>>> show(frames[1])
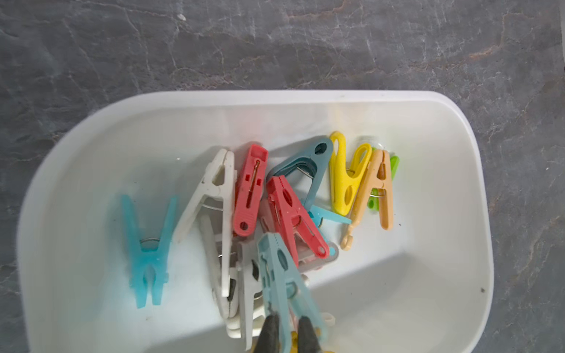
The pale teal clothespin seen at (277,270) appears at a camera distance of 0.120 m.
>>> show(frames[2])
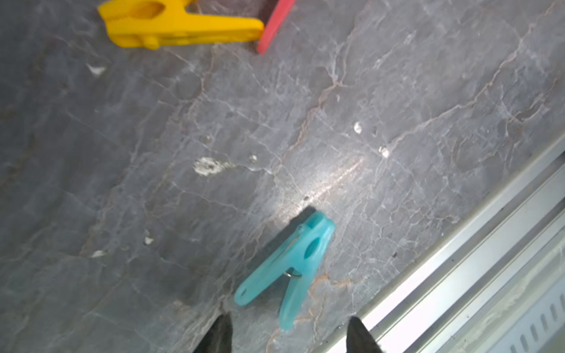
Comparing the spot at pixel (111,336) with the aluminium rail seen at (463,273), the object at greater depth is the aluminium rail seen at (463,273).
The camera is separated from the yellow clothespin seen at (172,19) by 0.088 m.
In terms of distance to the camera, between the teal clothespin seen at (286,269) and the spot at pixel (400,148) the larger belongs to the spot at pixel (400,148).
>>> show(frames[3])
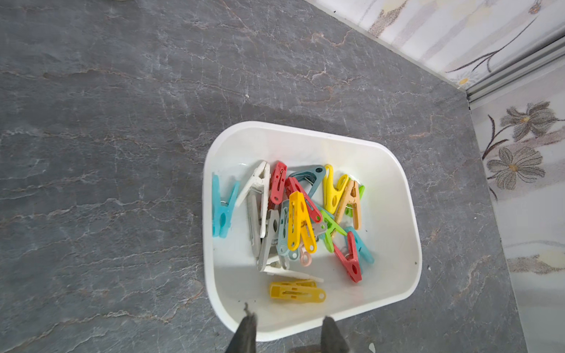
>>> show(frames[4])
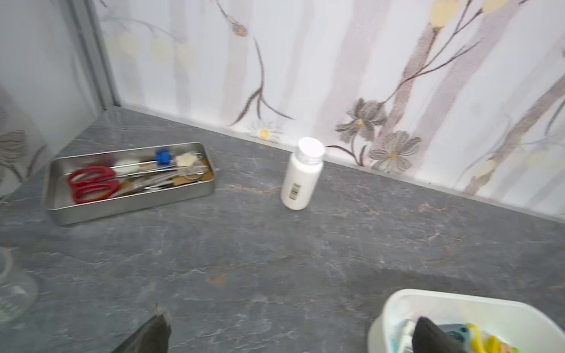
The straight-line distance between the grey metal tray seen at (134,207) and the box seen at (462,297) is 0.432 m.
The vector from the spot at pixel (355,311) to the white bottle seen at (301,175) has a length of 0.183 m.
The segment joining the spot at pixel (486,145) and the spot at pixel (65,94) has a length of 0.800 m.
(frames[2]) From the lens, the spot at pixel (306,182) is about 0.121 m away.
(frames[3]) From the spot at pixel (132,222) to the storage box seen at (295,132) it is 0.160 m.
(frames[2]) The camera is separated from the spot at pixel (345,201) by 0.128 m.
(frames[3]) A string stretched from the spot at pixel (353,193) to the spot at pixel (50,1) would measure 0.349 m.
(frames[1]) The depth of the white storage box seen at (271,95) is 0.108 m.
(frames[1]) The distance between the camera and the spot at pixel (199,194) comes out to 0.141 m.
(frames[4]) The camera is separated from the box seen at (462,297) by 0.284 m.
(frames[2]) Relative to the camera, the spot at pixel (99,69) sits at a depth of 0.095 m.
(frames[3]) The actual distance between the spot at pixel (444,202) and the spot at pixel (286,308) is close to 0.380 m.
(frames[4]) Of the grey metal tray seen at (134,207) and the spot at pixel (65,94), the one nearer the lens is the grey metal tray seen at (134,207).
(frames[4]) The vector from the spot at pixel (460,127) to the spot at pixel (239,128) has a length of 0.439 m.
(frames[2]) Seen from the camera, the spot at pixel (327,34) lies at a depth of 0.116 m.
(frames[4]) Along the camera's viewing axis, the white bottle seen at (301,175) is 0.352 m out.
